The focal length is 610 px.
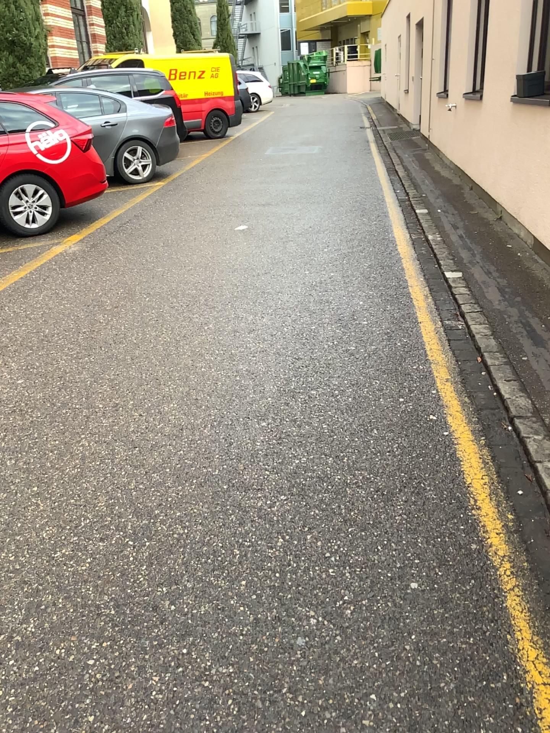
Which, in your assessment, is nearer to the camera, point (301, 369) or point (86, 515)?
point (86, 515)

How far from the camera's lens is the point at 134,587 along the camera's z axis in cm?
197

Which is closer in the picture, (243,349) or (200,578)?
(200,578)

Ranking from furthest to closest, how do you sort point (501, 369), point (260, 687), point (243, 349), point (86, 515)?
point (243, 349) > point (501, 369) > point (86, 515) > point (260, 687)

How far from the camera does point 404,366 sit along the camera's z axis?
3348mm

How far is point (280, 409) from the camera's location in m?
2.98

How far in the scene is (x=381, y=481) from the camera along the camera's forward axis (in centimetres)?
244

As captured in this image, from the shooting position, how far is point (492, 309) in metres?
3.93

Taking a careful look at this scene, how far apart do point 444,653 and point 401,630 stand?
0.13m

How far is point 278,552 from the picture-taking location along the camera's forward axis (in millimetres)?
2094

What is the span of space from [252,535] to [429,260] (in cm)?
341

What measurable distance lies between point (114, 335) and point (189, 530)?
197 centimetres

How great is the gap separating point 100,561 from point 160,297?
2.66 meters

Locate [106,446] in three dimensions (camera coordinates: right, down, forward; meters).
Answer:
(-0.75, 0.39, 2.72)

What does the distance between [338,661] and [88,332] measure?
9.23ft

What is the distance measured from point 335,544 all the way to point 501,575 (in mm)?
545

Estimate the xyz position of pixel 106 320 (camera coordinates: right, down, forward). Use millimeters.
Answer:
(-1130, -255, 4102)

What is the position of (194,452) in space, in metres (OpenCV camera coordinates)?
(-0.35, 0.41, 2.66)

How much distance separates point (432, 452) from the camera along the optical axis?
2.60m

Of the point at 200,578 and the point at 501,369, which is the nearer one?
the point at 200,578

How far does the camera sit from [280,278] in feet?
15.8

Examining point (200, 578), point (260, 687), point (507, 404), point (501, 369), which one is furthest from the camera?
point (501, 369)

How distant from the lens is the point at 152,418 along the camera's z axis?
293 centimetres
